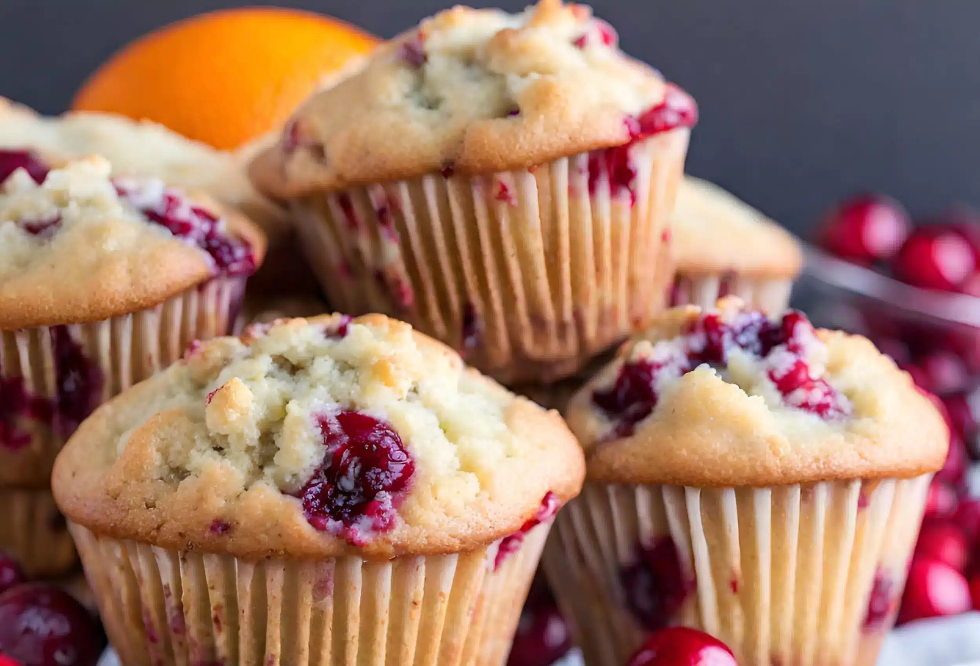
Input: I need the length of the cut orange. I need it in cm. Roughly is fine. Say it as you would aloud.
Output: Six centimetres.
Input: Need to know the nearer one: the cut orange or the fresh cranberry seen at (357, 477).
Output: The fresh cranberry.
Input: I'm wondering how far the cut orange seen at (224, 71) is from the paper muffin liner seen at (505, 256). I need it in cm. Roughly is fine. Say it as you would aloud.
Output: Nine centimetres.
